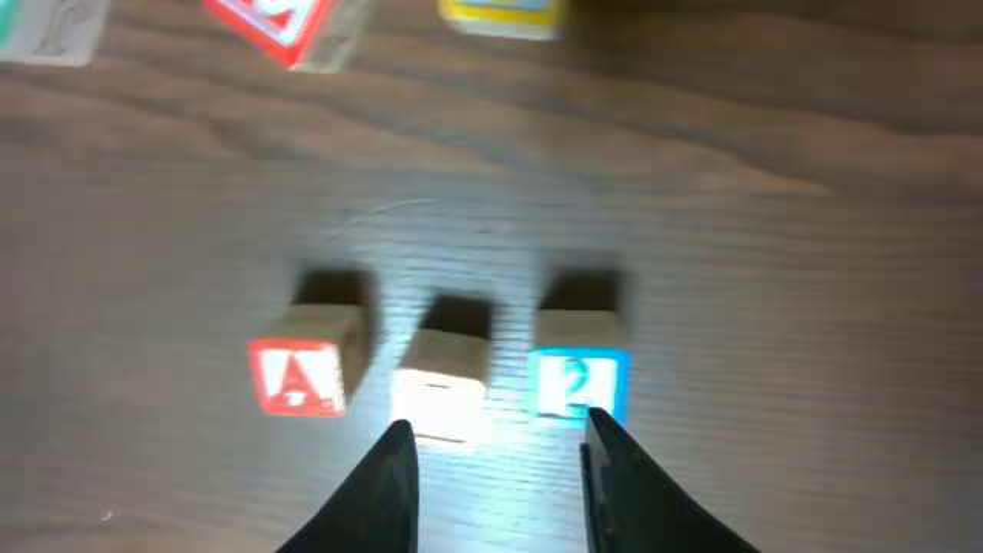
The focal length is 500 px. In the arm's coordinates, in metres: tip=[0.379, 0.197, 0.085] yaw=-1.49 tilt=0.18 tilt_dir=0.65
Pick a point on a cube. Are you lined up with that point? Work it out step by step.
Cube: at (578, 355)
Where the gripper would land: (512, 300)
Error right in the picture ≈ 0.022 m
Error up in the picture ≈ -0.008 m
Picture right, in the arm's axes = (cos(yaw), sin(yaw)) = (cos(-1.49), sin(-1.49)) = (0.081, -0.997)
Picture up, in the arm's axes = (-sin(yaw), cos(yaw)) = (0.997, 0.081)
Move = error right · picture right + error up · picture up = 0.022 · (0.081, -0.997) + (-0.008) · (0.997, 0.081) = (-0.006, -0.023) m
New position = tip + move = (0.379, 0.197) + (-0.006, -0.023) = (0.373, 0.174) m
Distance to move = √((-0.006)² + (-0.023)²) = 0.024 m
Lined up (within 0.02 m)? 0.024 ≥ 0.02, so no
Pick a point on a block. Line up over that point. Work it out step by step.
Block: at (309, 347)
Where the gripper would land: (512, 300)
Error right in the picture ≈ -0.065 m
Error up in the picture ≈ -0.010 m
Picture right, in the arm's axes = (cos(yaw), sin(yaw)) = (cos(-1.49), sin(-1.49)) = (0.081, -0.997)
Picture up, in the arm's axes = (-sin(yaw), cos(yaw)) = (0.997, 0.081)
Move = error right · picture right + error up · picture up = -0.065 · (0.081, -0.997) + (-0.010) · (0.997, 0.081) = (-0.015, 0.064) m
New position = tip + move = (0.379, 0.197) + (-0.015, 0.064) = (0.364, 0.261) m
Distance to move = √((-0.015)² + 0.064²) = 0.066 m
Lined up already (within 0.02 m)? 0.066 ≥ 0.02, so no
